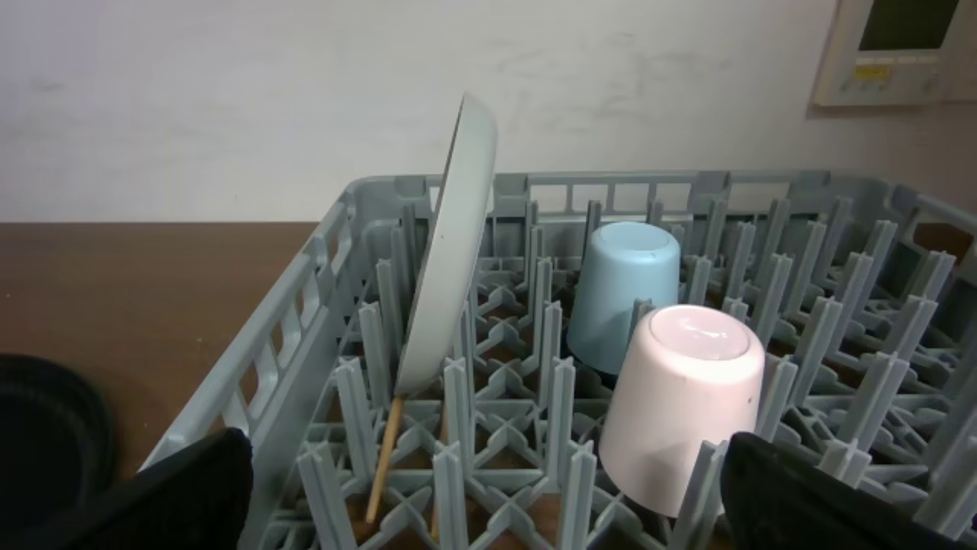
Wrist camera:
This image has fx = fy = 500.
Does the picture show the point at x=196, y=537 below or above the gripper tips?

below

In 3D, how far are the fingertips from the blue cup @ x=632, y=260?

227 mm

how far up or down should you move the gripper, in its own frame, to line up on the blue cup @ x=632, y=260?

down 46 mm

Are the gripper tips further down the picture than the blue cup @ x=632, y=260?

yes

